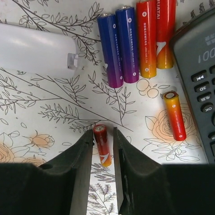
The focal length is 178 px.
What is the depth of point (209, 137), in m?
0.123
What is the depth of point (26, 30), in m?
0.104
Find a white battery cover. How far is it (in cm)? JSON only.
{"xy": [25, 47], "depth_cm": 11.0}
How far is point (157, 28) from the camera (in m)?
0.097
